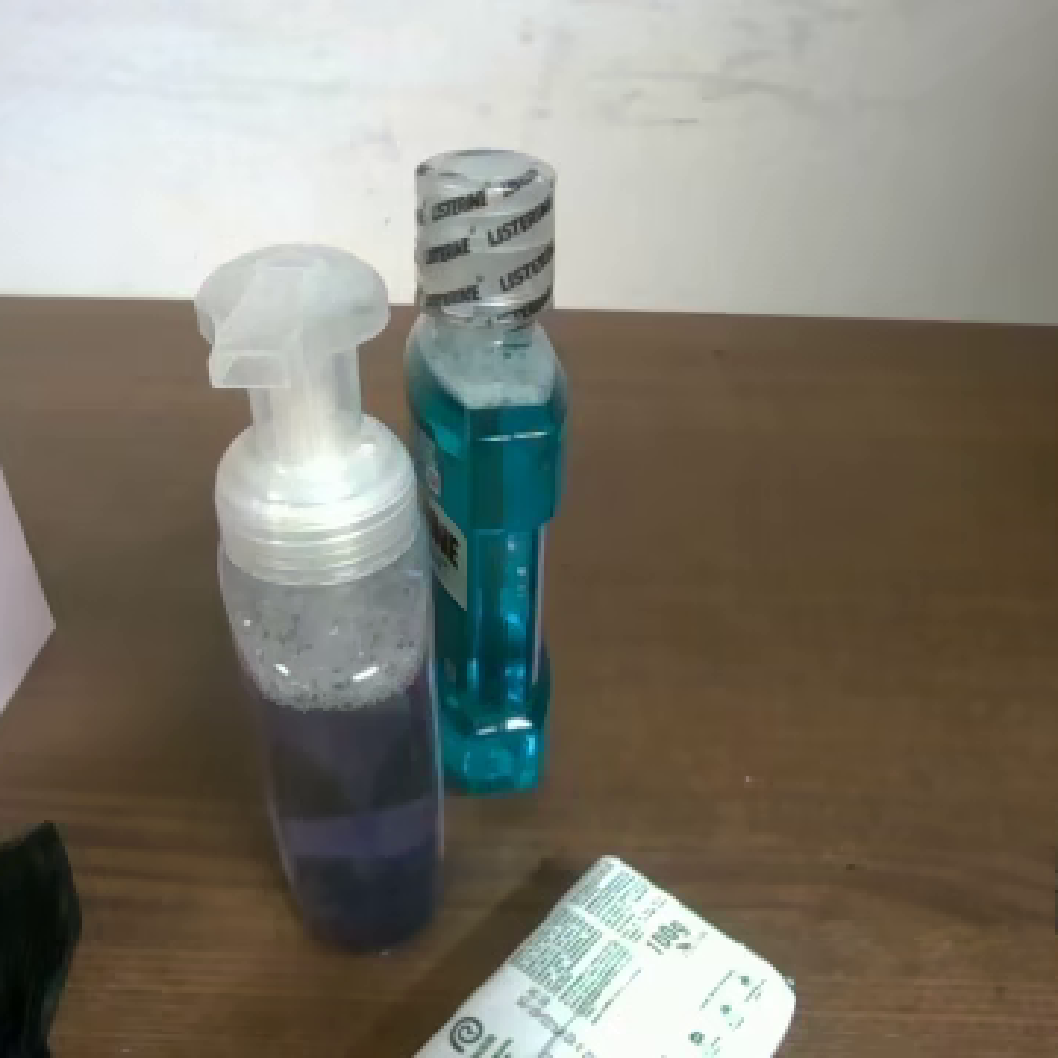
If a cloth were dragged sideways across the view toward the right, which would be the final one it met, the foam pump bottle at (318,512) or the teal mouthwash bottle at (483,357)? the teal mouthwash bottle
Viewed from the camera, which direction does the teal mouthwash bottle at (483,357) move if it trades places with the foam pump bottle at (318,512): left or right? left
